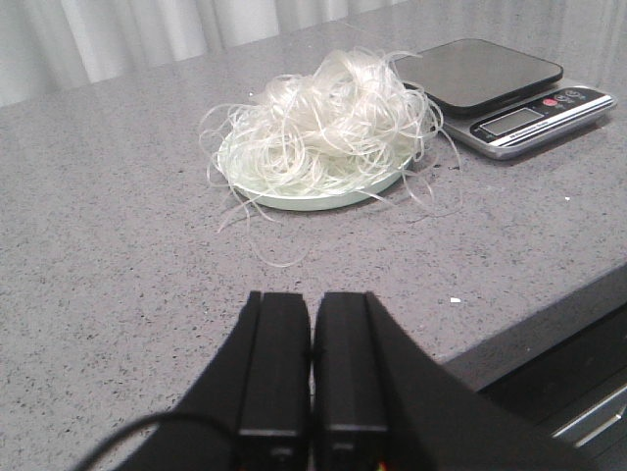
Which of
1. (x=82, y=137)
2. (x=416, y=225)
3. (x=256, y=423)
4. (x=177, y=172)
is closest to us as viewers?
(x=256, y=423)

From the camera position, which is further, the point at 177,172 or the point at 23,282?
the point at 177,172

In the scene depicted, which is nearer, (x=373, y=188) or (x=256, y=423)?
(x=256, y=423)

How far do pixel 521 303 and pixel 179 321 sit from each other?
21.3 centimetres

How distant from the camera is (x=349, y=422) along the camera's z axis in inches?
2.94

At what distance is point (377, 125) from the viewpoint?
375mm

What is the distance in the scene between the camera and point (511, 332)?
284mm

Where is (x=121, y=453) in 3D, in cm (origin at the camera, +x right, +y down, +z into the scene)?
(-9.4, 11.8, 23.8)

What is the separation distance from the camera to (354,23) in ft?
2.64

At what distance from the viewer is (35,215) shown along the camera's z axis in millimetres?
436

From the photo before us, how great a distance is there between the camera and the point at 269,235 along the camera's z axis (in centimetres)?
37.2

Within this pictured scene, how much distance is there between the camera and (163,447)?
0.06 meters

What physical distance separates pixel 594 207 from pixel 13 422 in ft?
1.31

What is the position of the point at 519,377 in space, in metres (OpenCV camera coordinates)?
(0.142, 0.113, 0.334)

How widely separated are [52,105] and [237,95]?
26.5 centimetres

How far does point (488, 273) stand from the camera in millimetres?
313

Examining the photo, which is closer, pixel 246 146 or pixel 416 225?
pixel 416 225

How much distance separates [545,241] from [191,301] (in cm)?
24.4

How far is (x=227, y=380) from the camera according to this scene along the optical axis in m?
0.08

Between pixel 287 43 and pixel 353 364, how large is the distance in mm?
737

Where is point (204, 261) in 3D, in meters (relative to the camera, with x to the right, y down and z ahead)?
(-0.082, 0.035, 0.357)

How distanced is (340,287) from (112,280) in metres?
0.17

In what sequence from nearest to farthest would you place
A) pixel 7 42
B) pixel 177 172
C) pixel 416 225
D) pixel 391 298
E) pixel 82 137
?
pixel 391 298, pixel 416 225, pixel 177 172, pixel 82 137, pixel 7 42
